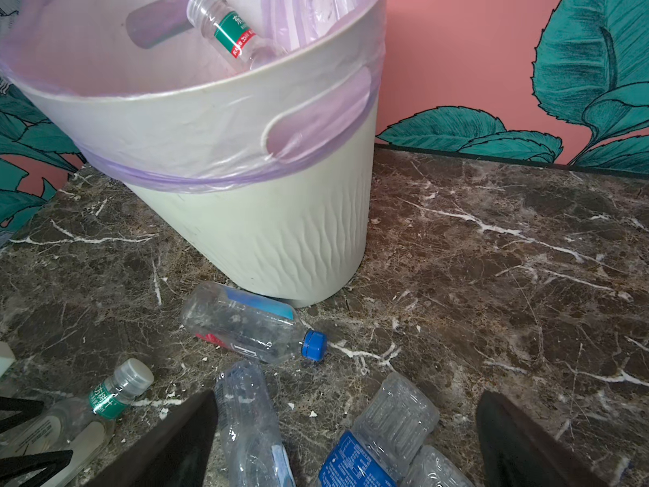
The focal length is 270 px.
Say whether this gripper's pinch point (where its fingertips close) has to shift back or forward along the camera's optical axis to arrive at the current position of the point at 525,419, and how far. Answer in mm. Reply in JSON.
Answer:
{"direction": "back", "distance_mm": 23}

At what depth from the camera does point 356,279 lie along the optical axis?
1.315 feet

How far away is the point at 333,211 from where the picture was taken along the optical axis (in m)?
0.253

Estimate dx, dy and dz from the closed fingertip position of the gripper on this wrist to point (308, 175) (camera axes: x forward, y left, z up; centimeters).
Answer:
(10.7, 1.7, 9.8)

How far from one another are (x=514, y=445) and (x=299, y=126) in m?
0.166

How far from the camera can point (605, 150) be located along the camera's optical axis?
44.4cm

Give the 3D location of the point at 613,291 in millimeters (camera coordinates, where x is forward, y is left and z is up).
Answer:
(334, -385, -59)

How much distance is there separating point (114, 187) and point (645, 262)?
911 millimetres

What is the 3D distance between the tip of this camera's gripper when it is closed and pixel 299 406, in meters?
0.269

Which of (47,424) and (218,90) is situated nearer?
(218,90)

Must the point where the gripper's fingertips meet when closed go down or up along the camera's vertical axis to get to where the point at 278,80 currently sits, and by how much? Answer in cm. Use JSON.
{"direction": "up", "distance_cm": 13.0}

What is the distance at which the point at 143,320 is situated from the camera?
41.8 cm

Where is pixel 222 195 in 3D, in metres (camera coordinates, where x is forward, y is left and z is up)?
(0.188, 0.067, 0.030)

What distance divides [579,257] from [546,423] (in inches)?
8.90

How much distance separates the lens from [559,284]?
351 mm

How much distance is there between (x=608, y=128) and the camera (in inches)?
16.50

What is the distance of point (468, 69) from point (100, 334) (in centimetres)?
67.5

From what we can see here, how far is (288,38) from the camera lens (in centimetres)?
33.0

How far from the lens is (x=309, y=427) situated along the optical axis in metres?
0.312

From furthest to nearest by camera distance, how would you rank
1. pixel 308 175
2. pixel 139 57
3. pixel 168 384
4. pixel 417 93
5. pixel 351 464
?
1. pixel 417 93
2. pixel 168 384
3. pixel 139 57
4. pixel 351 464
5. pixel 308 175

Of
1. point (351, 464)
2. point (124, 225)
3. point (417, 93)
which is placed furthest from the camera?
point (124, 225)

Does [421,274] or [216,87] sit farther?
[421,274]

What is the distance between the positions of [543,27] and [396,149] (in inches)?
10.18

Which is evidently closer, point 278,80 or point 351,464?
point 278,80

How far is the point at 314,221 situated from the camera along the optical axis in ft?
0.809

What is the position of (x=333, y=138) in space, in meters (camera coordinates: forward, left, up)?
(0.191, -0.007, 0.068)

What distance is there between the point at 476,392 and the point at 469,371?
22mm
